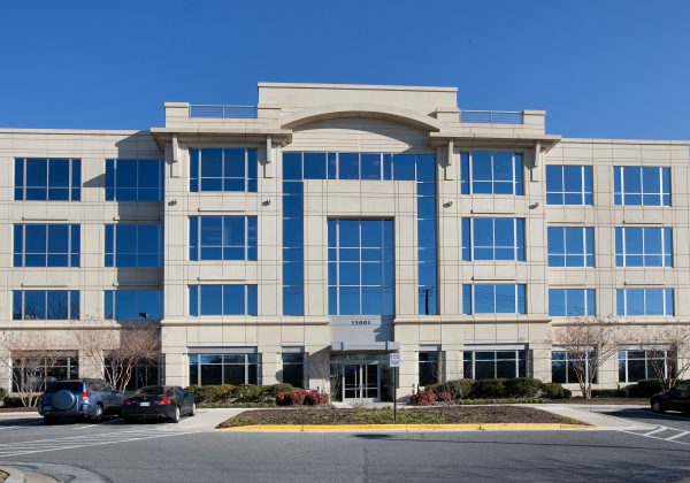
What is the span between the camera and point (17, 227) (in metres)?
39.4

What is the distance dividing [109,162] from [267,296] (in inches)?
414

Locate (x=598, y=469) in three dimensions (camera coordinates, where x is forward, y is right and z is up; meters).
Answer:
(14.77, 4.73, -4.25)

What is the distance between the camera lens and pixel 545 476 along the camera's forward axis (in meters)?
13.9

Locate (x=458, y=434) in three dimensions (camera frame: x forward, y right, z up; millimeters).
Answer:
(21234, 3036, -5163)

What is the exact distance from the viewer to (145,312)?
130ft

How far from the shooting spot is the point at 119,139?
39.9 metres

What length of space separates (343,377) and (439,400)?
545cm

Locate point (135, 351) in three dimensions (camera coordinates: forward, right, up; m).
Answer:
(36.41, -9.64, -5.05)

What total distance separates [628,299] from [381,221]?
13683 millimetres

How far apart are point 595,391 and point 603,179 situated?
35.8 feet

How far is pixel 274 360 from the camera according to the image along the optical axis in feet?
125

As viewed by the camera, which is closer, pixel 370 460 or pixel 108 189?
pixel 370 460

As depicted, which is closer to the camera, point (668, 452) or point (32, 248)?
point (668, 452)

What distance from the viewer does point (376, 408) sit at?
28.0 meters

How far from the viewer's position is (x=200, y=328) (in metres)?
37.9

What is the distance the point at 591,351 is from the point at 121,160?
25097 mm

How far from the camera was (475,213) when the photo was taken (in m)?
39.0

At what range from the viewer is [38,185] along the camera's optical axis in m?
39.6

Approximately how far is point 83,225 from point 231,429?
20.2 meters
